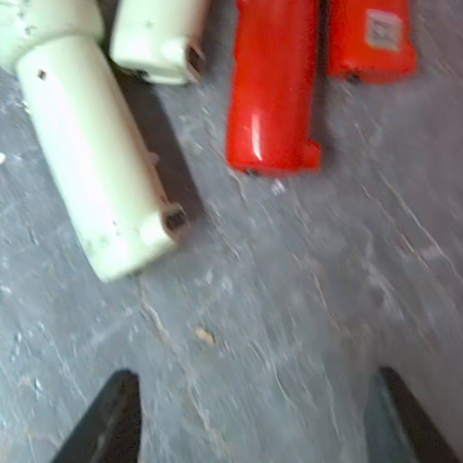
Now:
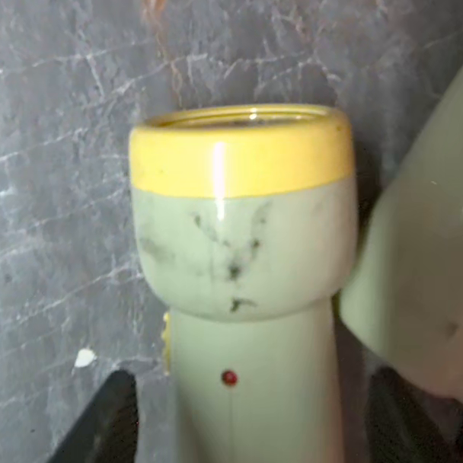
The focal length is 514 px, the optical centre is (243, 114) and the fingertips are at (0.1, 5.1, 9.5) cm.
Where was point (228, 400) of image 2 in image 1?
[45, 86]
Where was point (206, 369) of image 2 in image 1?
[30, 75]
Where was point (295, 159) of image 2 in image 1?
out of view
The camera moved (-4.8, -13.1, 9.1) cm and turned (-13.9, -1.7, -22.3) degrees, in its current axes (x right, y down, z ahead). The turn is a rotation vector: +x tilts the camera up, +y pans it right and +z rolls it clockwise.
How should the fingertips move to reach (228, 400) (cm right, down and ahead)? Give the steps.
Same point in image 1: (45, 86)
Lens distortion: small
Corrected for the turn = (45, 86) rotated by (13.9, 1.7, 22.3) degrees = (102, -115)
Parallax in y = -115 - 400 = -515 px
Pixels from centre = -115 - 114 = -229 px
Depth = (focal length * move down - pixels from centre * move ahead) / parallax = (514 * (-13.1) - (-229) * 9.1) / (-515) = (-6733.4 - (-2083.9)) / (-515) = -4649.5 / (-515) = 9.0 cm
Right of the camera ≈ -0.3 cm
Down from the camera ≈ 4.7 cm
Offset = (right, down, depth) - fingertips = (-0.3, 4.7, 9.0) - (0.1, 5.1, 9.5) = (-0.4, -0.4, -0.5) cm
Would the fingertips close on that exact spot? yes
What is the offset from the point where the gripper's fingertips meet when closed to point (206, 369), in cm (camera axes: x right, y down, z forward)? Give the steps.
Same point in image 1: (30, 75)
Lens distortion: small
Corrected for the turn = (30, 75) rotated by (13.9, 1.7, 22.3) degrees = (91, -133)
Parallax in y = -133 - 369 = -502 px
Pixels from centre = -133 - 114 = -247 px
Depth = (focal length * move down - pixels from centre * move ahead) / parallax = (514 * (-13.1) - (-247) * 9.1) / (-502) = (-6733.4 - (-2247.7)) / (-502) = -4485.7 / (-502) = 8.9 cm
Right of the camera ≈ -0.6 cm
Down from the camera ≈ 4.1 cm
Offset = (right, down, depth) - fingertips = (-0.6, 4.1, 8.9) - (0.1, 5.1, 9.5) = (-0.7, -1.0, -0.6) cm
Would the fingertips close on that exact spot? maybe
